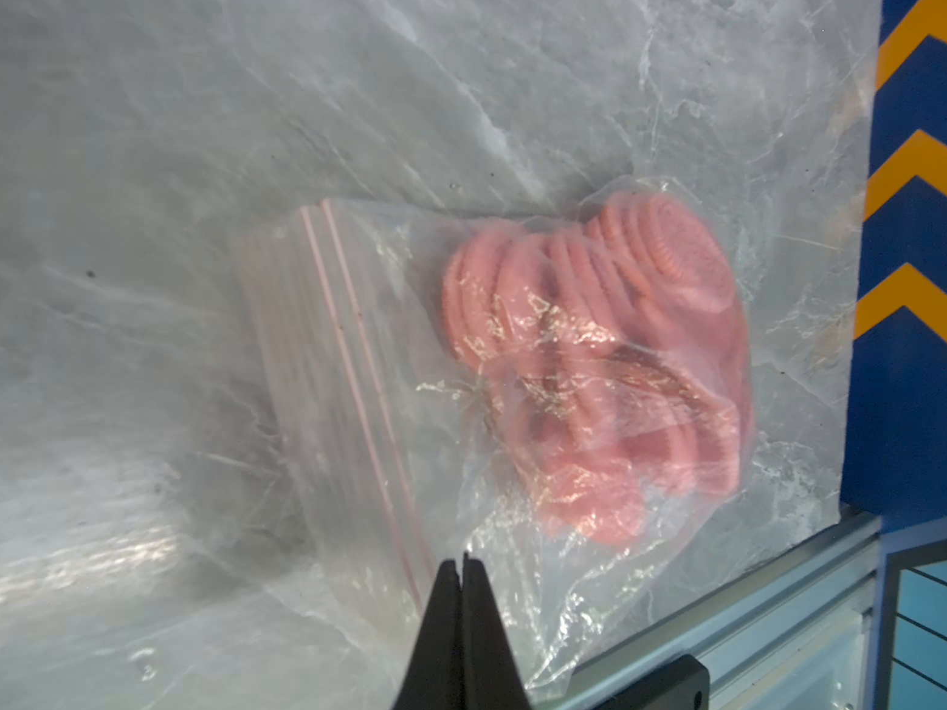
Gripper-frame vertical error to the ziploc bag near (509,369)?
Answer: Up: 3.1 cm.
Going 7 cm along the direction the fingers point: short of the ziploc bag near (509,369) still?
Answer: Nope.
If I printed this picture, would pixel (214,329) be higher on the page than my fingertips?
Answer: Yep.
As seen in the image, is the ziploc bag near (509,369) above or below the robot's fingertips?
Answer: Above.
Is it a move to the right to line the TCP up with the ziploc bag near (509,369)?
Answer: Yep.
